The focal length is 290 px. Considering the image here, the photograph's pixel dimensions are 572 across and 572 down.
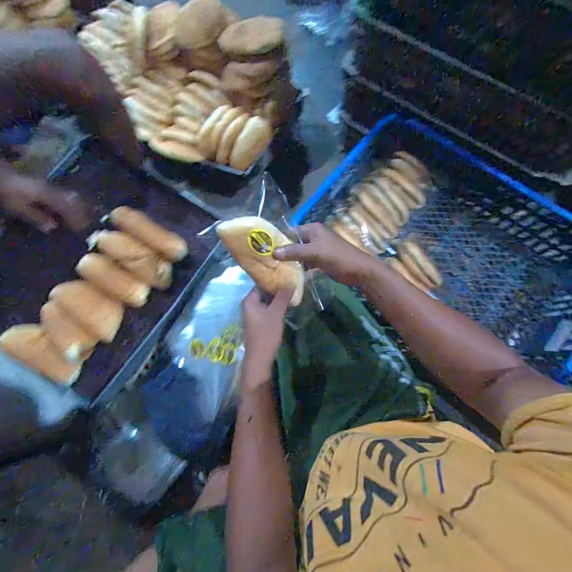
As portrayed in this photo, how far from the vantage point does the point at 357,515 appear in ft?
0.95

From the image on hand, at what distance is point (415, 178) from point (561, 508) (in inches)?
28.79

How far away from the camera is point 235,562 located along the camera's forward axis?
0.30 meters

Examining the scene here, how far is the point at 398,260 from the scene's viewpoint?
27.72 inches

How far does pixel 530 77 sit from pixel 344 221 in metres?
0.45

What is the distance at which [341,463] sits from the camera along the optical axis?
1.204 feet

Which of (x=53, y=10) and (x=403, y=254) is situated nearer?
(x=403, y=254)

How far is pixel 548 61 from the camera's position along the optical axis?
0.54m

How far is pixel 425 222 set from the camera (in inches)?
30.42

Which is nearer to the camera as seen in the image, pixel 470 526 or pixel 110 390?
pixel 470 526

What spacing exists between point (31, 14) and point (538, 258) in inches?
72.66

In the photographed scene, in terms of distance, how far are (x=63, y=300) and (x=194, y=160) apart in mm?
513

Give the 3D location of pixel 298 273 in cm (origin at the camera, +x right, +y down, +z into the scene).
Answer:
(1.7, -1.7, 40.7)

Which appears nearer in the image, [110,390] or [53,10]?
[110,390]

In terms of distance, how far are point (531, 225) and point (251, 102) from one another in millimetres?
843

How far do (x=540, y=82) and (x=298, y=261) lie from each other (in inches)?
24.94

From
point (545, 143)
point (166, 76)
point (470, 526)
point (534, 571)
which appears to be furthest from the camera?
point (166, 76)

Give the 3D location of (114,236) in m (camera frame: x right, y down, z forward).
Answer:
(-0.340, -0.098, 0.569)

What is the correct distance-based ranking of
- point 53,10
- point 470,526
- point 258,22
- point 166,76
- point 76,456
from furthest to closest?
point 53,10 → point 166,76 → point 258,22 → point 76,456 → point 470,526

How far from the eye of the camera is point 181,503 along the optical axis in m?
0.54

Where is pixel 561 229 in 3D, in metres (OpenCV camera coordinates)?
(0.630, -0.130, 0.658)

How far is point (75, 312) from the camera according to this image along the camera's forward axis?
1.802 feet

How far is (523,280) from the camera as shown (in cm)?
72.5
